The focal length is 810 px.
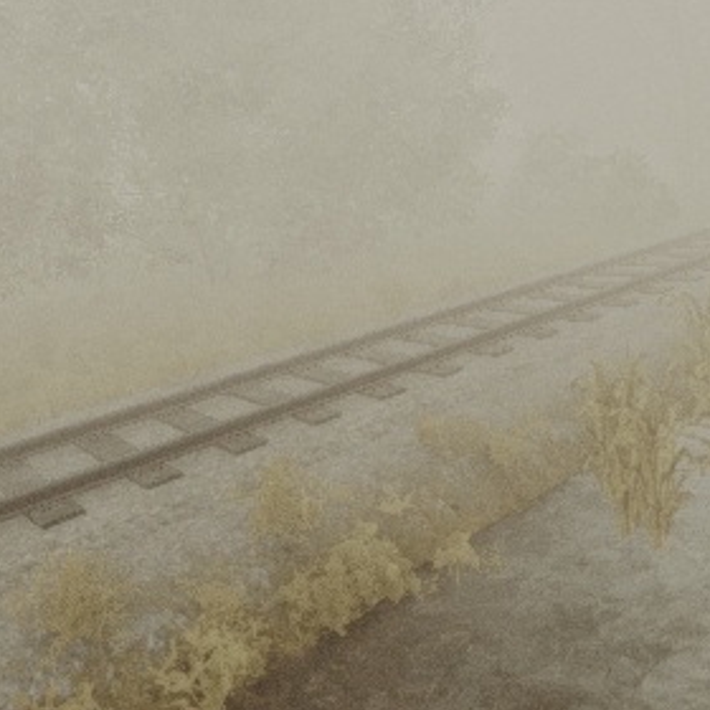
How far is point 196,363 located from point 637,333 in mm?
6676

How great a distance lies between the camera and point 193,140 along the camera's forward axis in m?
18.4

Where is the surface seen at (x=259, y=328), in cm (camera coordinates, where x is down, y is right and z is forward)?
(-59, -188, 1644)

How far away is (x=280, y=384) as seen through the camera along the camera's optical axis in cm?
1092

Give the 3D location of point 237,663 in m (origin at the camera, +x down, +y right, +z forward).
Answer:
(2.05, -0.78, 5.63)

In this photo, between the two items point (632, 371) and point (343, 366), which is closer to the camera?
point (632, 371)

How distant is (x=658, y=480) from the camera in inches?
275

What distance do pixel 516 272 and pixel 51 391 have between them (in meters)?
9.55

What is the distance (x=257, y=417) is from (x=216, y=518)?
183cm

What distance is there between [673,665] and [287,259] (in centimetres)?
1741

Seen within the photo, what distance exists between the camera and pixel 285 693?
6.02 m

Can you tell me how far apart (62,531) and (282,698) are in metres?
2.70

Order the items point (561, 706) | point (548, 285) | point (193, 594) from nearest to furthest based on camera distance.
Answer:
point (561, 706)
point (193, 594)
point (548, 285)

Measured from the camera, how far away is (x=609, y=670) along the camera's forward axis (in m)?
5.82

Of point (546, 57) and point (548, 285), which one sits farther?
point (546, 57)

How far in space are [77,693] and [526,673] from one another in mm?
3159

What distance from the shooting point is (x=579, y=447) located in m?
9.04

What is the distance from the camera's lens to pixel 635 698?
5.53 meters

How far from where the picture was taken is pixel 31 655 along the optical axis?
238 inches

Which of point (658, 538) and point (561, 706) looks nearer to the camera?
point (561, 706)

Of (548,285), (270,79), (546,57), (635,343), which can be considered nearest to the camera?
(635,343)

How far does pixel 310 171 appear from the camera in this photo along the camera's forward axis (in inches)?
843

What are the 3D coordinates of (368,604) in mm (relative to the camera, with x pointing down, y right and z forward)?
(2063, 133, 6924)
